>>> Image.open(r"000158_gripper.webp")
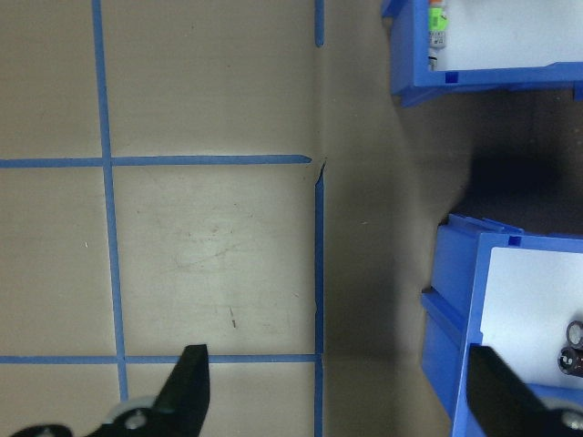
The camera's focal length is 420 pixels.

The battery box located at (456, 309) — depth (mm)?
I'd say 414 millimetres.
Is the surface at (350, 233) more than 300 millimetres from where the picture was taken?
yes
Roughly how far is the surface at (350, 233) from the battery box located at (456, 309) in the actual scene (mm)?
About 139 millimetres.
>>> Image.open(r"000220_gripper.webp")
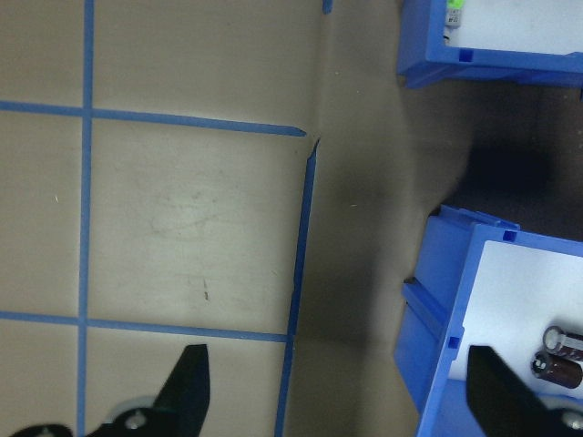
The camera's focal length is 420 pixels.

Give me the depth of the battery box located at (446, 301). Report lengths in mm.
Depth: 381 millimetres.
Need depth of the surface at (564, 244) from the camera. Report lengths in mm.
341 millimetres, roughly.
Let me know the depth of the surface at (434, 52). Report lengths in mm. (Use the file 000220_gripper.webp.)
Maybe 324 millimetres.
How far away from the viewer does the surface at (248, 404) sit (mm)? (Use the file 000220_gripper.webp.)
It's about 504 millimetres away.
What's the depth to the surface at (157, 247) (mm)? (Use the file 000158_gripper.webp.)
Maybe 491 millimetres.
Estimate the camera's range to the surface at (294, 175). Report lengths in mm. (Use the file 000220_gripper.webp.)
Looks like 458 millimetres.
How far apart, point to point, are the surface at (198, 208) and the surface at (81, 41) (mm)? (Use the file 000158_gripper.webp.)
Somewhere around 220 millimetres.
